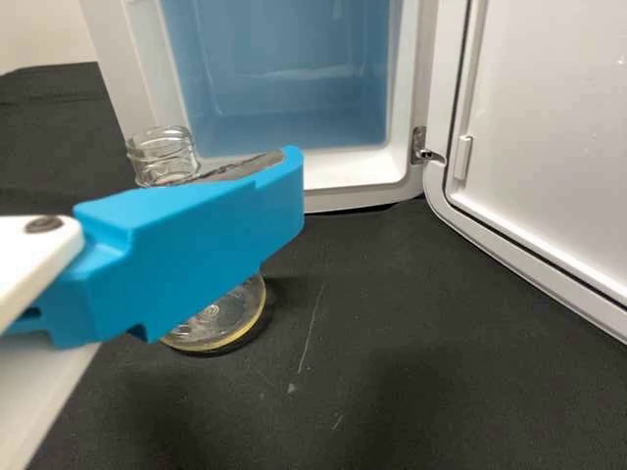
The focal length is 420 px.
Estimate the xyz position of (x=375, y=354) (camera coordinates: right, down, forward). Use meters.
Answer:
(0.042, 0.075, 0.271)

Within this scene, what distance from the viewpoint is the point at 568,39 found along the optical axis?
238 millimetres

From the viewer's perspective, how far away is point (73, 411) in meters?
0.259

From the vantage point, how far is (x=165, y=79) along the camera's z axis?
37.5 centimetres

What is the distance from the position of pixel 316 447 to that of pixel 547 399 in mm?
129

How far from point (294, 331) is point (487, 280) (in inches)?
5.78

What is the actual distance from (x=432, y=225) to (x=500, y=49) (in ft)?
0.488

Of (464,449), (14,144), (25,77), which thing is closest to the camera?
(464,449)

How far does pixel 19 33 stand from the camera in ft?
3.359

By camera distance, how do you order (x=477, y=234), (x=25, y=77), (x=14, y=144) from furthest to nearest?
(x=25, y=77) → (x=14, y=144) → (x=477, y=234)

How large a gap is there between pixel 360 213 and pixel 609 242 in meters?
0.198

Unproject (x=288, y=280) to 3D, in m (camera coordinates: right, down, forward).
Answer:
(-0.017, 0.035, 0.336)

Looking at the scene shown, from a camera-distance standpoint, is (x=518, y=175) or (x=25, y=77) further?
(x=25, y=77)

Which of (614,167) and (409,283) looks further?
(409,283)

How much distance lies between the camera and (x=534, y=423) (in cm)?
22.8

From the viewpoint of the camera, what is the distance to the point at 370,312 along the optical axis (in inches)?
11.83

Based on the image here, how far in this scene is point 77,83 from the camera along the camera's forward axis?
876 millimetres

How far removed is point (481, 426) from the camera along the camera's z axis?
229 millimetres

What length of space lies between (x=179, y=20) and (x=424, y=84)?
0.863 ft

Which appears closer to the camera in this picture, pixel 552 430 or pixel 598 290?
pixel 552 430

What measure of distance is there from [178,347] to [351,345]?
11.4 cm

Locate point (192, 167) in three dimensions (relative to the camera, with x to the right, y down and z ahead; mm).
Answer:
(-68, -39, 247)

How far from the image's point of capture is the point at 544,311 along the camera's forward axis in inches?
11.32
